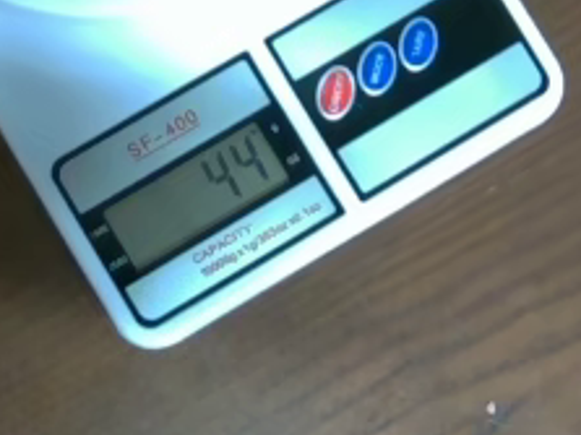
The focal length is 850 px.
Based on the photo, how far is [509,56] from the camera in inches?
10.47

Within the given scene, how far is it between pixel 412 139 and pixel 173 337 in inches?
3.55

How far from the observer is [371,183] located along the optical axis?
0.835 ft

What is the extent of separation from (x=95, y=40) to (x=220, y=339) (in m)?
0.10

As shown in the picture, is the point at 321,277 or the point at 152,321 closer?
the point at 152,321

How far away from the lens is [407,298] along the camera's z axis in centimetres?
26.4

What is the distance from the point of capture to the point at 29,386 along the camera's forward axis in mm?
243

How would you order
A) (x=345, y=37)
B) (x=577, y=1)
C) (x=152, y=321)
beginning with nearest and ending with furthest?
(x=152, y=321) → (x=345, y=37) → (x=577, y=1)

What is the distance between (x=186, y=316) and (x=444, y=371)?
0.08 metres

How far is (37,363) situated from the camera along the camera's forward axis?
0.802ft

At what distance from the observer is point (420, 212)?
0.27 meters

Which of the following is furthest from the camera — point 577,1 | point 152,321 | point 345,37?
point 577,1

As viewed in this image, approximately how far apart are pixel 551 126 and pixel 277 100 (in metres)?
0.09

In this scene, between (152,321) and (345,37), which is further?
(345,37)

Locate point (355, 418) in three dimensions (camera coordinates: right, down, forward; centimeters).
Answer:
(1.8, 5.9, 25.5)

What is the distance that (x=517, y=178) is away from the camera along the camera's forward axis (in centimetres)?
27.7

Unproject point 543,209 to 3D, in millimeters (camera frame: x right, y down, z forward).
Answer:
(75, -2, 276)

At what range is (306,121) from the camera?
0.25 metres

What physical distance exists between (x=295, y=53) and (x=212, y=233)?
0.06 meters

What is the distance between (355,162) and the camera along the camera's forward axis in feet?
0.83

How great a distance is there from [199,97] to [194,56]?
0.01 m

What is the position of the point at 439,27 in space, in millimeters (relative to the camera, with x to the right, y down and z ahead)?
(42, -55, 263)

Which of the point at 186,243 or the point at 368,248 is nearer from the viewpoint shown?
the point at 186,243
